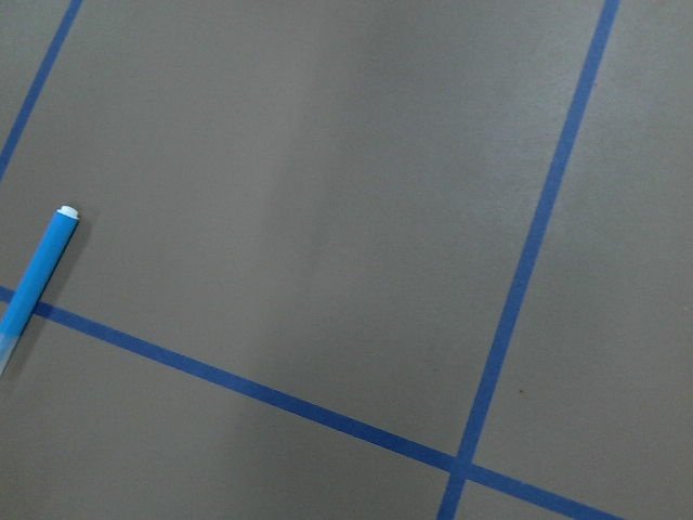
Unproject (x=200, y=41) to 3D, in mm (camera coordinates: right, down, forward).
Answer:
(-113, -168, 387)

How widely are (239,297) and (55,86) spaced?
23.1 cm

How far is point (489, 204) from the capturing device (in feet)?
1.111

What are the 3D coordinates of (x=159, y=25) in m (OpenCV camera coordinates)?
(-0.148, -0.184, 0.394)

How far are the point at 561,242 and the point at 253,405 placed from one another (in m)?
0.231

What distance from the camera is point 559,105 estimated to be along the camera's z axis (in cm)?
34.5

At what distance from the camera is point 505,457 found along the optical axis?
31.0 cm

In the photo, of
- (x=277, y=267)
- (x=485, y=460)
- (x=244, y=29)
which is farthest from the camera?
(x=244, y=29)

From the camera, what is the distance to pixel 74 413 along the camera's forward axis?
34.6cm

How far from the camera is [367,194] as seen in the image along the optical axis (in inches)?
13.77

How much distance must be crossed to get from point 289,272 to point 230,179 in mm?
83

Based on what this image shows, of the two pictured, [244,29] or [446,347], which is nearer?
[446,347]

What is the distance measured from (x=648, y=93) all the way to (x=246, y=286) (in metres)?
0.306

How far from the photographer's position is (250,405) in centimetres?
33.3

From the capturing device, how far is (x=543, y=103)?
347mm

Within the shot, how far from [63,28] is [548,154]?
39.0 centimetres

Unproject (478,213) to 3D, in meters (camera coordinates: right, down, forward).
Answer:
(0.089, -0.030, 0.338)

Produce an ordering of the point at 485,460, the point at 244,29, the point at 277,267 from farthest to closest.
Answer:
1. the point at 244,29
2. the point at 277,267
3. the point at 485,460

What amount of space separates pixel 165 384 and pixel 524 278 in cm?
25.2

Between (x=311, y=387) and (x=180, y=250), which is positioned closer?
(x=311, y=387)

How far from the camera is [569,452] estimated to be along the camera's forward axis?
30.6 centimetres

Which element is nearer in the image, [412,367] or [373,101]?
[412,367]

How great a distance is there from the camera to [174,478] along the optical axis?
330 mm
